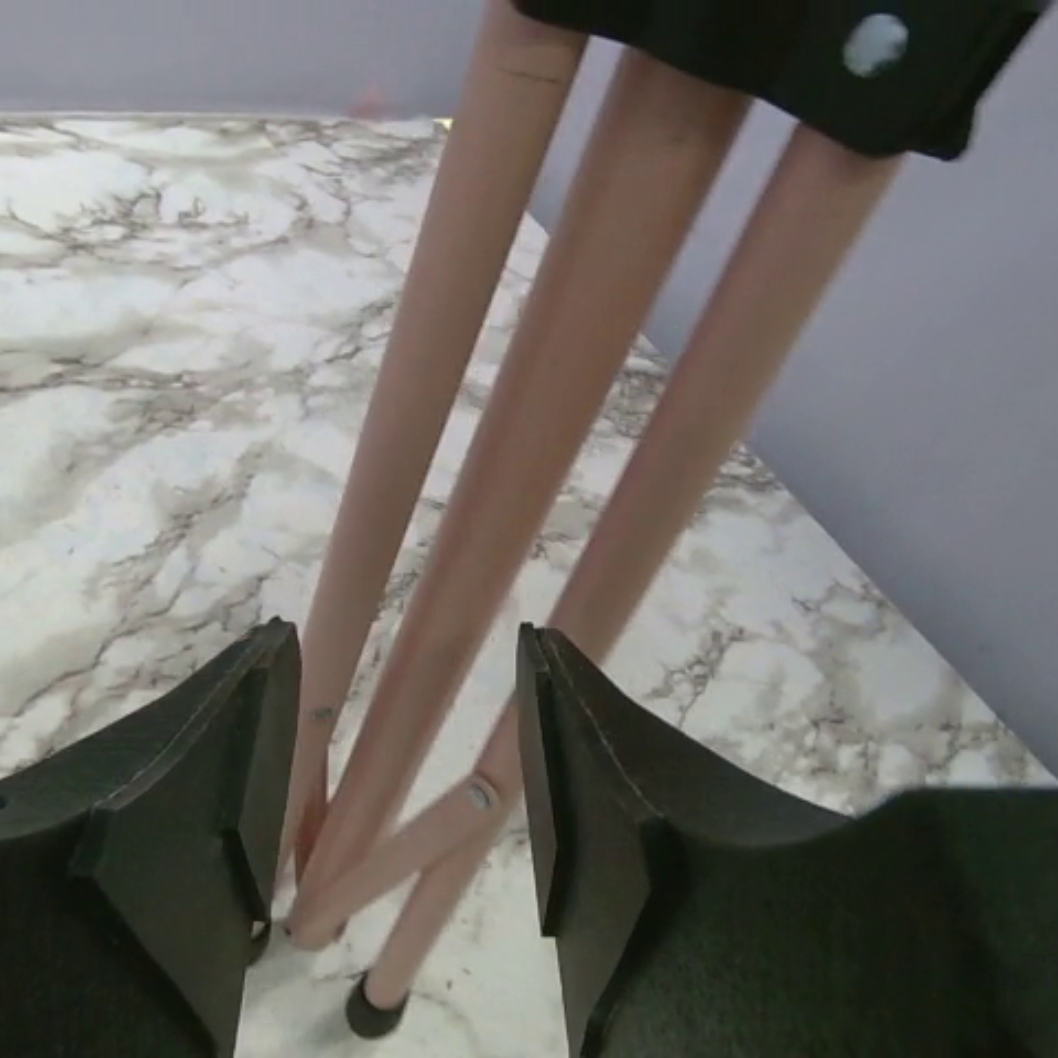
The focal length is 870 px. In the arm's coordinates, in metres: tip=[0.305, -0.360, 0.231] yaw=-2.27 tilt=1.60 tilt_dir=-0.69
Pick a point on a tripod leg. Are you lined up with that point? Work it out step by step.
Tripod leg: pixel (523, 60)
Spot straight below the gripper: (178, 970)
Offset right in the picture ≈ -0.016 m, ignoring height (the point only appears right of the landing spot because of the viewpoint)
Offset up in the picture ≈ 0.040 m
Picture right, in the arm's axes = (cos(yaw), sin(yaw)) = (cos(-2.27), sin(-2.27)) = (-0.644, -0.765)
Picture up, in the arm's axes = (-sin(yaw), cos(yaw)) = (0.765, -0.644)
Move = offset right · picture right + offset up · picture up = -0.016 · (-0.644, -0.765) + 0.040 · (0.765, -0.644) = (0.041, -0.014) m
Target = tip + move = (0.305, -0.360) + (0.041, -0.014) = (0.346, -0.374) m
Distance to move = √(0.041² + (-0.014)²) = 0.043 m
Lined up (within 0.02 m)? 0.043 ≥ 0.02, so no
